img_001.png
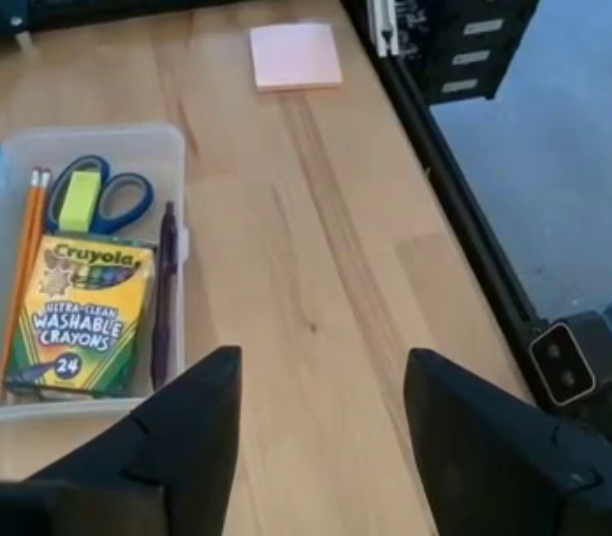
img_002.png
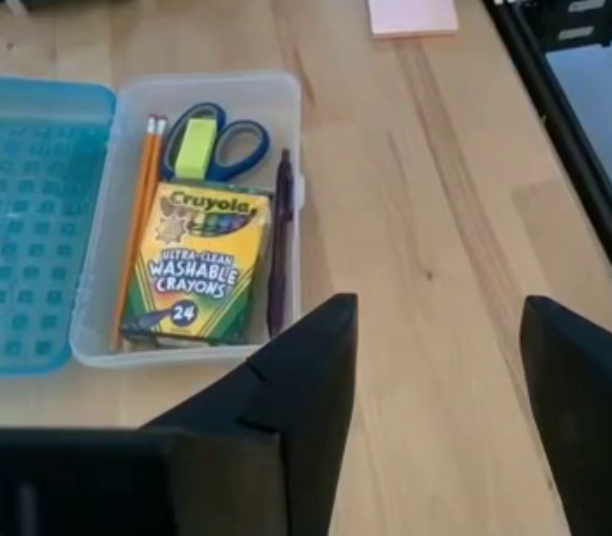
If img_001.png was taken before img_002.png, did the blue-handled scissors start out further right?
no
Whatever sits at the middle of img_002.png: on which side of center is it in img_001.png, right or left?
left
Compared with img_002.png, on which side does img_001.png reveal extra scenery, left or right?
right
